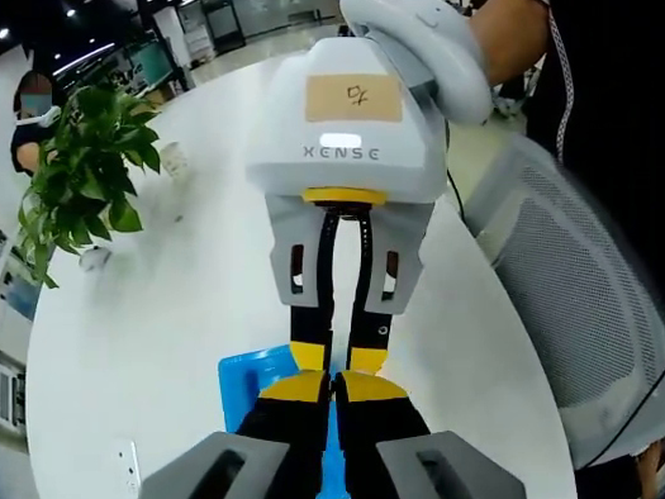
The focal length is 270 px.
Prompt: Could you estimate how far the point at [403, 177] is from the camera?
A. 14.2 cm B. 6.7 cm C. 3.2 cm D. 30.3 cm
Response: B

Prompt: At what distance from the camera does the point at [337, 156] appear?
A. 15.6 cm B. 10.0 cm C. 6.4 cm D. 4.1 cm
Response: C

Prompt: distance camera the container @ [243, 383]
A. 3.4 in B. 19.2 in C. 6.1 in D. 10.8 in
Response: D

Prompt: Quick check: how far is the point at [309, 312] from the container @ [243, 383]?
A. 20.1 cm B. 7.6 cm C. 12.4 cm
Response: A

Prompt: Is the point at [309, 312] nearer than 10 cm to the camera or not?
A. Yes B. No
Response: B

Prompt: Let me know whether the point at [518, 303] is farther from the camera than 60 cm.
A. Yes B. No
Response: B

